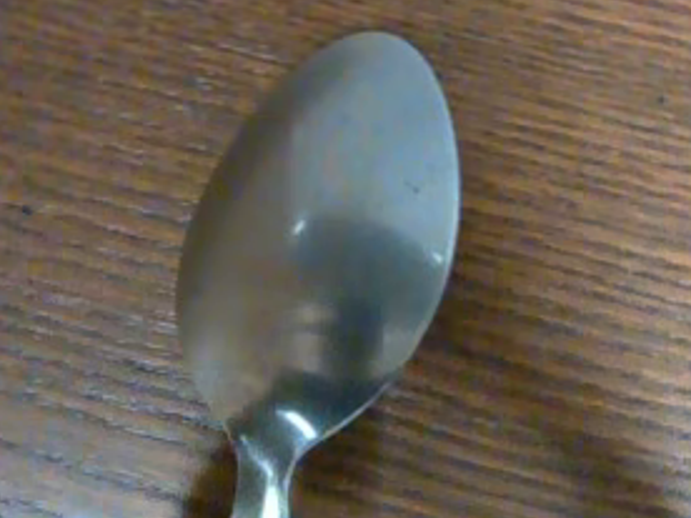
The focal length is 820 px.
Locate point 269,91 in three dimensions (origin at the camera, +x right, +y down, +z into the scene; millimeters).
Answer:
(-8, -19, 96)

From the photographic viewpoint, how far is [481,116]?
0.303ft

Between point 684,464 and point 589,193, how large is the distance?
0.034 meters

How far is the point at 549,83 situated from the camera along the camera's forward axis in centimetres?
9.1

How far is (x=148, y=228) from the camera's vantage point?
0.099 m

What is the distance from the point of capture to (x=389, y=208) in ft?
0.276

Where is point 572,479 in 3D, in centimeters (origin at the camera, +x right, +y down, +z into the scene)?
(2.7, 2.6, 9.4)

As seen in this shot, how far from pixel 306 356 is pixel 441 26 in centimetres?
4.0

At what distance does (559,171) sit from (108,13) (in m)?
0.054

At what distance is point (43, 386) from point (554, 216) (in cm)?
6.5

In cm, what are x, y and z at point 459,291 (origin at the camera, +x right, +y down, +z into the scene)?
(1.3, 0.4, 9.4)

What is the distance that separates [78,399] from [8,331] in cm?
1.2

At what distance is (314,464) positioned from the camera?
0.098 metres

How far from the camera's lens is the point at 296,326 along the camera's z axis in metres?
0.082

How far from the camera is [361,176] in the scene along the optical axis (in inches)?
3.34

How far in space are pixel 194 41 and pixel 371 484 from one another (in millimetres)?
56

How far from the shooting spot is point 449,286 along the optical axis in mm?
94

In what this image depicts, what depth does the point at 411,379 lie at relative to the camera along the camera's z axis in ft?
0.315
